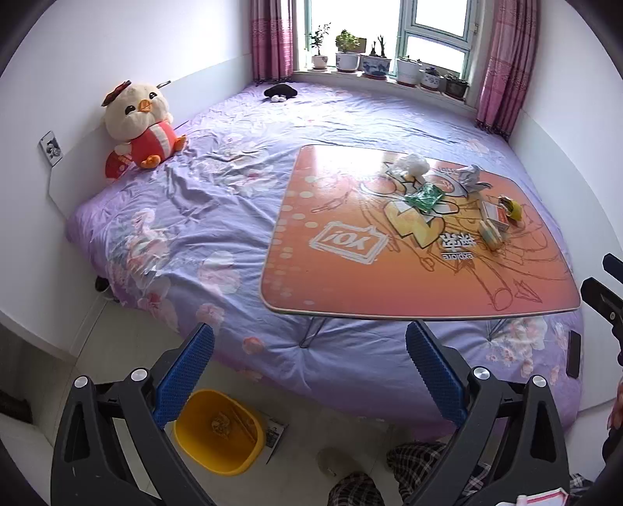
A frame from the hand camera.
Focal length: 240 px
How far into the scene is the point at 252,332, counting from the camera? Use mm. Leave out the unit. 475
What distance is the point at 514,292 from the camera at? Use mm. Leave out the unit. 245
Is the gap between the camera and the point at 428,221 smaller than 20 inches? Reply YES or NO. YES
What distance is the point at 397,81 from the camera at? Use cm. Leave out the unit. 139.2
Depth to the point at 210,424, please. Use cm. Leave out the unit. 57.5
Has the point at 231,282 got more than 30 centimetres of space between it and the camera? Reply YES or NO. YES
